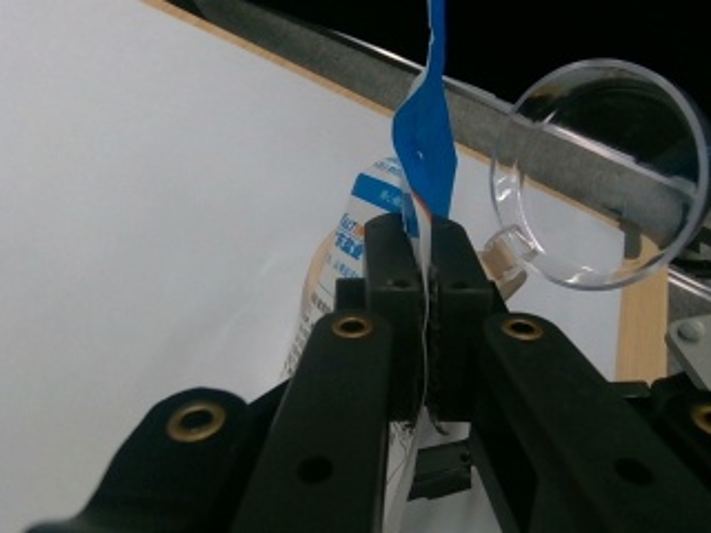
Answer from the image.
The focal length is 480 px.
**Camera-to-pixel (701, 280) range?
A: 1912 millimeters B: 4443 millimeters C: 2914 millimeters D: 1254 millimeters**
D

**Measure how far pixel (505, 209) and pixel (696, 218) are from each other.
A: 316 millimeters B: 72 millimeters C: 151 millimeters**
B

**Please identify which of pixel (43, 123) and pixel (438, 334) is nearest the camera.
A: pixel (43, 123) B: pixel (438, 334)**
B

